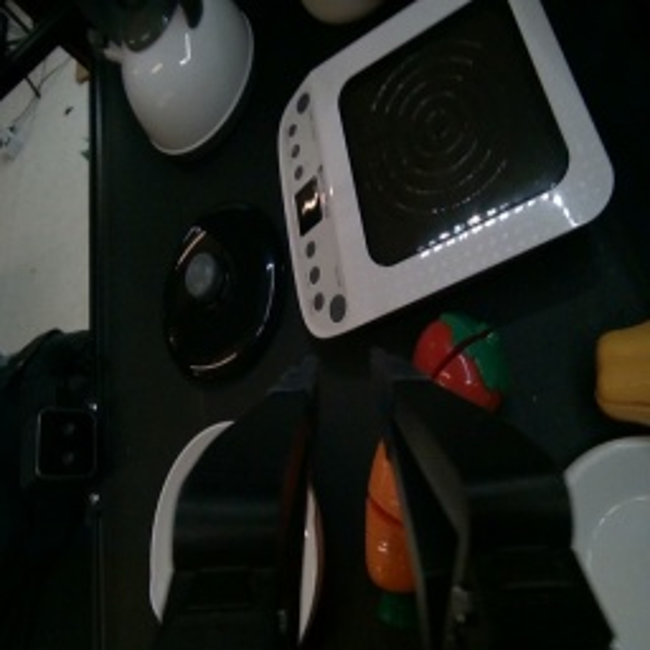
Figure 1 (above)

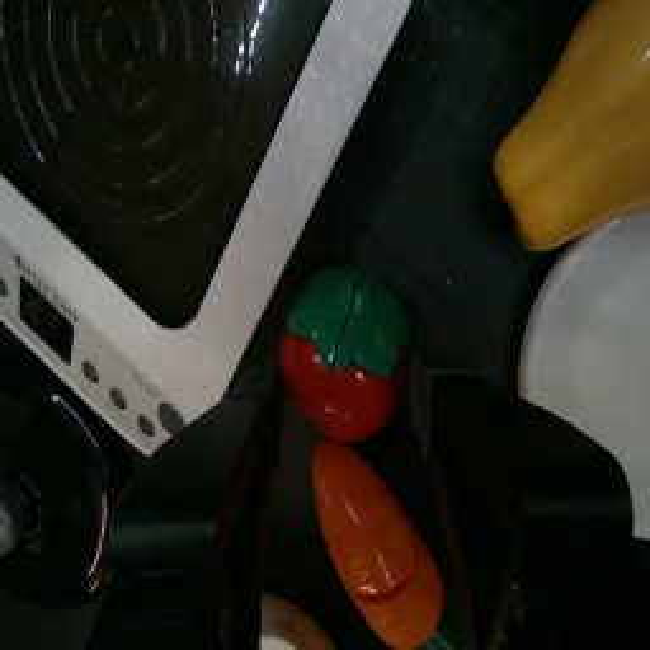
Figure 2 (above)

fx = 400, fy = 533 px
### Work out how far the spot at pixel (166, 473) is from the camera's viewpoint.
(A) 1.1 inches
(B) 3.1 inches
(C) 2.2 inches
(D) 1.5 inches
(B)

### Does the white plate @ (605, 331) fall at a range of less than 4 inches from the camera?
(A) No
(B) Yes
(A)

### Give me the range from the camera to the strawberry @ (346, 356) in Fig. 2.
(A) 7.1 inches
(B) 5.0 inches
(B)

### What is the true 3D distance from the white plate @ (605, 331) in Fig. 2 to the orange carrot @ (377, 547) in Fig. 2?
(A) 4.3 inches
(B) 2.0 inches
(A)

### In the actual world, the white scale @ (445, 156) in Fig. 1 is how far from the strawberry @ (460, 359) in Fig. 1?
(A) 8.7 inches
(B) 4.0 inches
(B)

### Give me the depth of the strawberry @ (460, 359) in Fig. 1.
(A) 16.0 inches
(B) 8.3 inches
(B)

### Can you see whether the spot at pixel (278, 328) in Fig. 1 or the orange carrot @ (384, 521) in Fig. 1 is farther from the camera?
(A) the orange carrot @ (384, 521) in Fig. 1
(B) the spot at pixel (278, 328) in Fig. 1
(B)

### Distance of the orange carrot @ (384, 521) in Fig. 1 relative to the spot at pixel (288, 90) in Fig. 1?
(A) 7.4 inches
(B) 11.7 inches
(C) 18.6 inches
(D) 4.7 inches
(B)

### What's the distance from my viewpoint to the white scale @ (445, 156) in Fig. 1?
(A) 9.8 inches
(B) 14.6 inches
(A)

